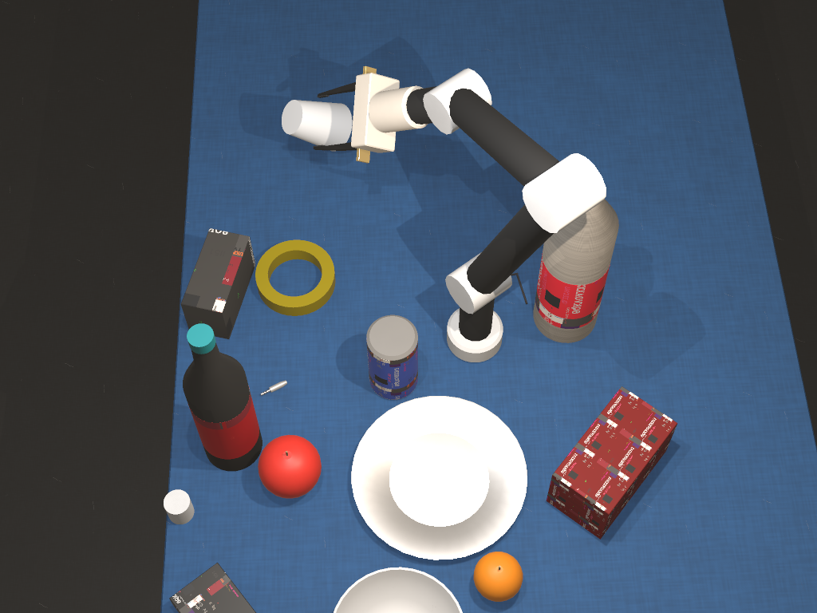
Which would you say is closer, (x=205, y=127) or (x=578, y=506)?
(x=578, y=506)

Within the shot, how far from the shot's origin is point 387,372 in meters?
1.659

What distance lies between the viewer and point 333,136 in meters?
1.800

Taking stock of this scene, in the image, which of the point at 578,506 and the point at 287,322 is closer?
the point at 578,506

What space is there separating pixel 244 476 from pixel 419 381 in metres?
0.267

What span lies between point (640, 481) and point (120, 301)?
130.0 centimetres

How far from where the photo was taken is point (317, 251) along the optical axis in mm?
1822

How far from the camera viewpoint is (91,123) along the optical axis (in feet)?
9.188

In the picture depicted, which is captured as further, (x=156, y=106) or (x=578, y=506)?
(x=156, y=106)

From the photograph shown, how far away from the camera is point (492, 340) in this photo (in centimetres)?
173.7

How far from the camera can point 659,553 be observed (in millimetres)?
1623

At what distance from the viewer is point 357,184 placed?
1.908 meters

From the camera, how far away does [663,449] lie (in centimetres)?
165.3

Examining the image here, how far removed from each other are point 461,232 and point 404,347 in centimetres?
29.3

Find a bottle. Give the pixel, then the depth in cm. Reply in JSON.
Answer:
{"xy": [221, 403], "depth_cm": 151.7}

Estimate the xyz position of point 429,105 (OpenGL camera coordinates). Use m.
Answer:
(0.026, 0.248, -1.592)

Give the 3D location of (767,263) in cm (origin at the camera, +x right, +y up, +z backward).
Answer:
(51.2, 6.1, -183.5)

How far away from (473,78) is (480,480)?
1.682 feet
